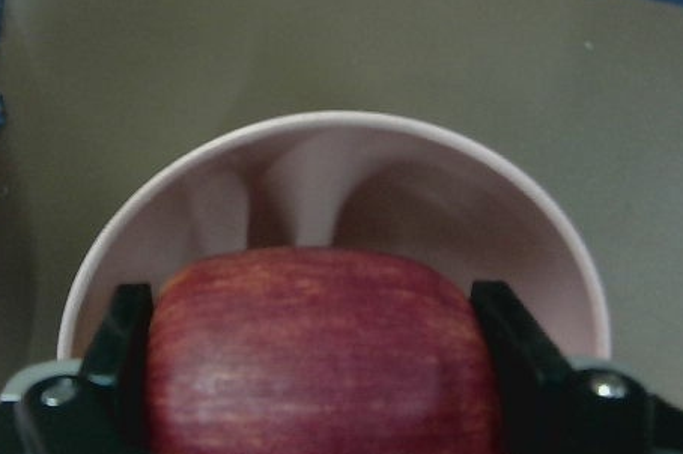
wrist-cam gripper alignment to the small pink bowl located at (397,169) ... 1.0 inches right / 1.1 inches up
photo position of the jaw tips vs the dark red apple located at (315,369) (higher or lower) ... higher
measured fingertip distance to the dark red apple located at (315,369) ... 1.6 inches
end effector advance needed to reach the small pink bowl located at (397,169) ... 1.3 inches
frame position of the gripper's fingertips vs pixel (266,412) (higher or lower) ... higher
